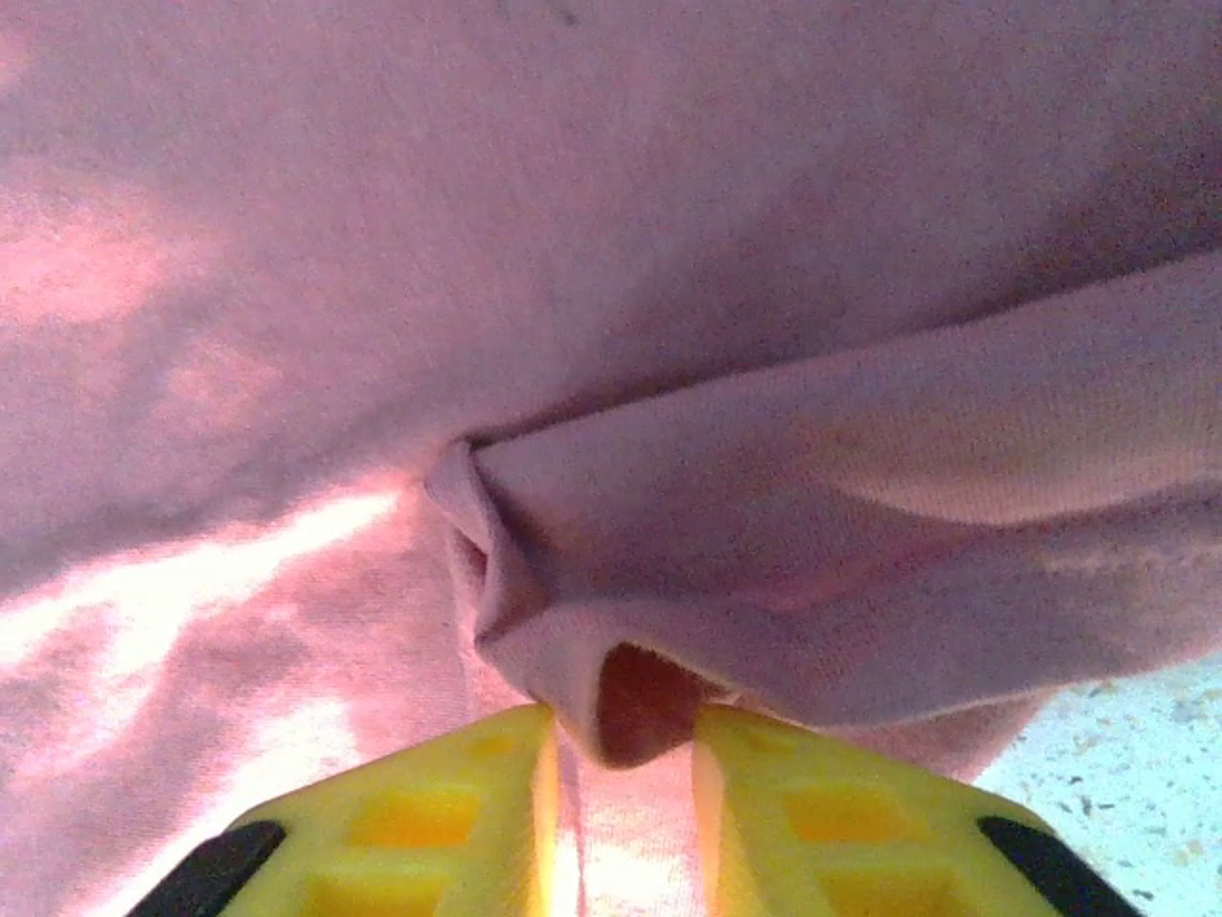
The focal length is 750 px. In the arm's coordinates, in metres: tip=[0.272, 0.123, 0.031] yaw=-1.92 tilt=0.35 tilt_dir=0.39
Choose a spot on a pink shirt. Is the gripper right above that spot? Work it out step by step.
Pink shirt: at (804, 554)
Where the gripper would land: (632, 727)
Error right in the picture ≈ 0.021 m
Error up in the picture ≈ 0.021 m
Picture right, in the arm's axes = (cos(yaw), sin(yaw)) = (cos(-1.92), sin(-1.92)) = (-0.342, -0.940)
Picture up, in the arm's axes = (-sin(yaw), cos(yaw)) = (0.940, -0.342)
Move = error right × picture right + error up × picture up = 0.021 × (-0.342, -0.940) + 0.021 × (0.940, -0.342) = (0.013, -0.027) m
Target = tip + move = (0.272, 0.123) + (0.013, -0.027) = (0.285, 0.096) m
Length of the move = √(0.013² + (-0.027)²) = 0.030 m
Lined up (within 0.02 m)? 0.030 ≥ 0.02, so no
